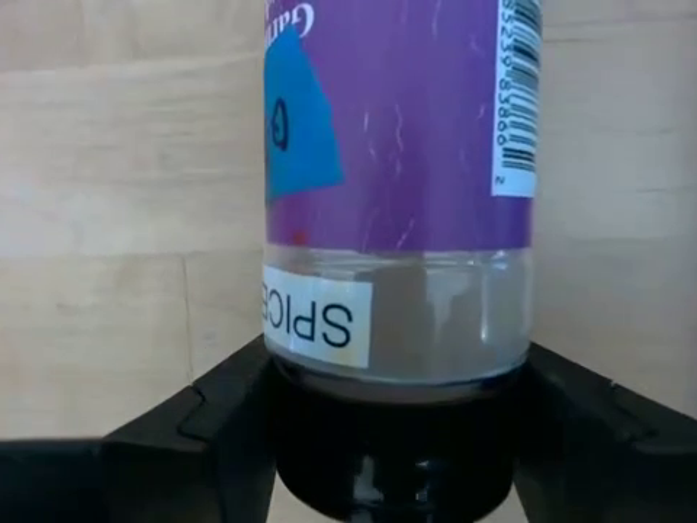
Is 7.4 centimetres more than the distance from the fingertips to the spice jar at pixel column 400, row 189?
Yes

